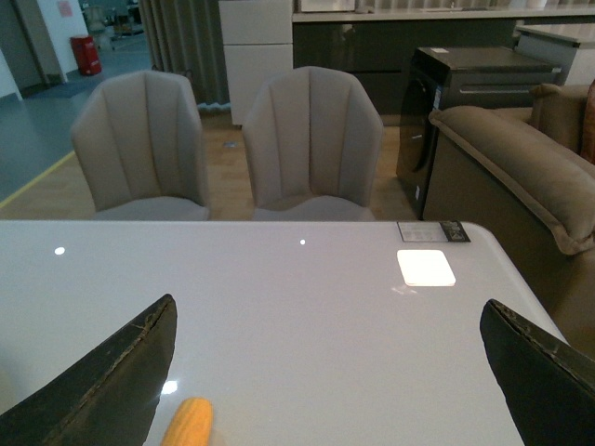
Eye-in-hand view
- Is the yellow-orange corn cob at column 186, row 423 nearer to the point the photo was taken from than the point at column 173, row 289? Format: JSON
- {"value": true}
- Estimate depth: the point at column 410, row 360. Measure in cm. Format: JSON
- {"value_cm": 51}
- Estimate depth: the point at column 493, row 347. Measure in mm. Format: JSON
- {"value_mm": 94}
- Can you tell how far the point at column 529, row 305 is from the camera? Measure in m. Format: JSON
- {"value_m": 0.60}
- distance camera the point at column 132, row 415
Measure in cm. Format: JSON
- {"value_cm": 8}
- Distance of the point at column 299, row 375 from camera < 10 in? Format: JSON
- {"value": false}
